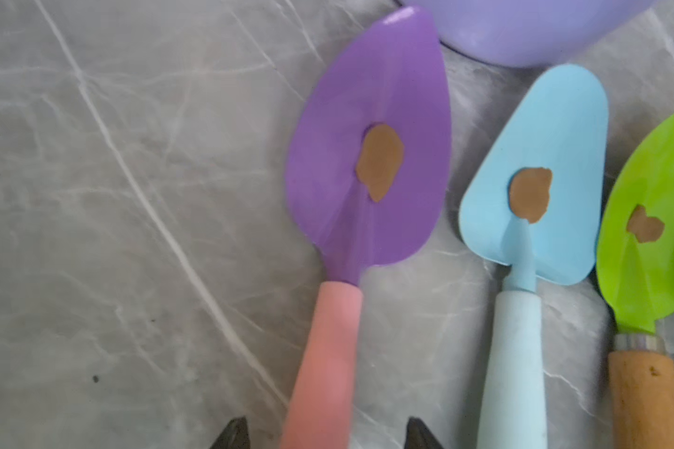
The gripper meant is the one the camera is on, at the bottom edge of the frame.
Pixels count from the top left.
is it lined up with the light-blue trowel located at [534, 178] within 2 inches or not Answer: no
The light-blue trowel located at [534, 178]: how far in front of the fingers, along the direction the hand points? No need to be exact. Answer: About 9 centimetres along the axis.
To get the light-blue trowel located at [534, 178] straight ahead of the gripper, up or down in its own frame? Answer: Move the gripper up.
